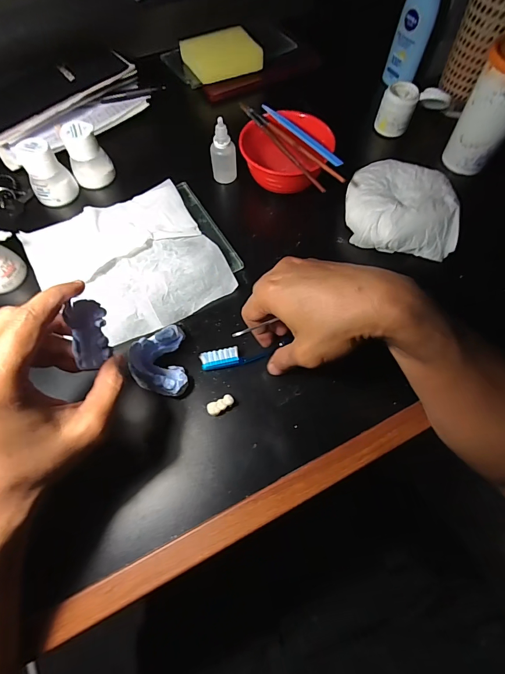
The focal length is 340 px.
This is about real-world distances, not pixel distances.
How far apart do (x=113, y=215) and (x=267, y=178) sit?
0.608ft

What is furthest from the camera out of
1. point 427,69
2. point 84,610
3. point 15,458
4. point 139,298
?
point 427,69

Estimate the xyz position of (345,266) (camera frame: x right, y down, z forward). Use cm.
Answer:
(7.0, -5.3, 26.0)

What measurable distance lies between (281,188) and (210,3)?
34.1 centimetres

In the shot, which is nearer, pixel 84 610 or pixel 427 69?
pixel 84 610

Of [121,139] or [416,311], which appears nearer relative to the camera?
[416,311]

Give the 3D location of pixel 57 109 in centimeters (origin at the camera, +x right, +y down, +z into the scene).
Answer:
(-25.1, -29.2, 44.1)

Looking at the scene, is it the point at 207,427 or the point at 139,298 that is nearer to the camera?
the point at 207,427

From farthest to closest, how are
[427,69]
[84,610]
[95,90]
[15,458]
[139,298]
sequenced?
1. [427,69]
2. [95,90]
3. [139,298]
4. [84,610]
5. [15,458]

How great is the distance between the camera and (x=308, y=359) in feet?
0.883

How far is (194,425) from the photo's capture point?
0.314 meters

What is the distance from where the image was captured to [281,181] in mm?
404

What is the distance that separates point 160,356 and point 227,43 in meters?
0.492

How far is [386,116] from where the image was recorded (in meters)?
0.460

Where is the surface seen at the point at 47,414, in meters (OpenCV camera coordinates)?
(-0.126, 0.048, 0.212)

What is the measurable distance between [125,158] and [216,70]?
0.621 ft

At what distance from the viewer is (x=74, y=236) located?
37.5cm

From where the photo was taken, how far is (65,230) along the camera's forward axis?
1.232 ft

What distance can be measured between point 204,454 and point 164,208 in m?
0.278

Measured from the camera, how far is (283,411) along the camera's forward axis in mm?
319

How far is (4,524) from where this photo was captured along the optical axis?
8.17 inches

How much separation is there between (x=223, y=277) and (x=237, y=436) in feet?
0.549

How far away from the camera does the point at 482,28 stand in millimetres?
410
